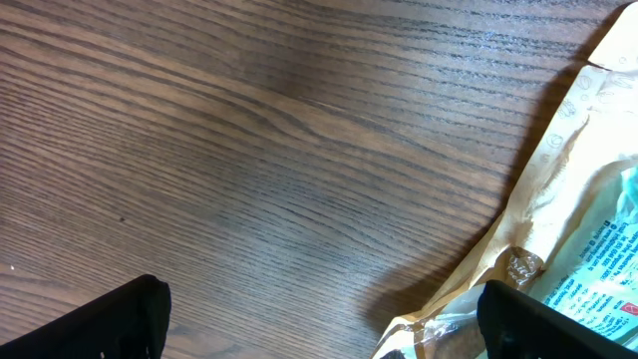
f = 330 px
Move the jaws to point at the crinkled tan packet: how far each way?
a) right 0.116 m, down 0.025 m
b) left 0.116 m, down 0.025 m
c) right 0.116 m, up 0.025 m
d) left 0.116 m, up 0.025 m
-> c
how much further does the gripper need to advance to be level with the crinkled tan packet
a) 0.031 m
b) 0.017 m
c) 0.059 m
d) 0.009 m
-> c
